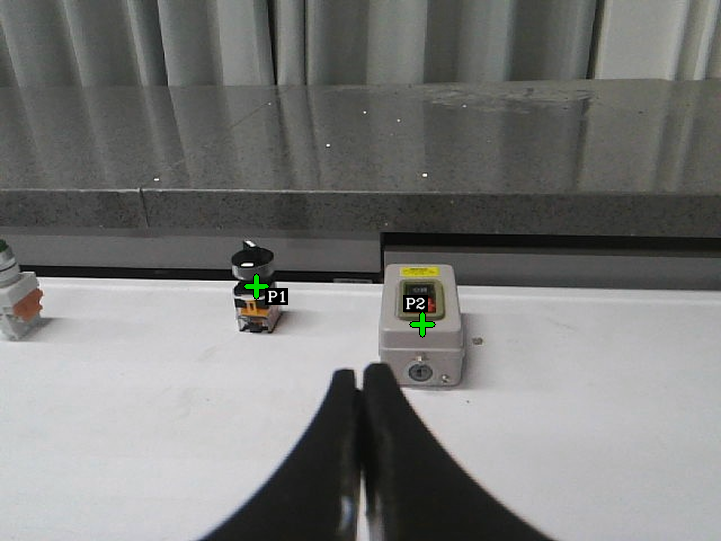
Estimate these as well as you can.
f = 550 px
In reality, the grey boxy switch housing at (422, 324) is 0.06 m wide.
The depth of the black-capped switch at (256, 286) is 0.45 m.
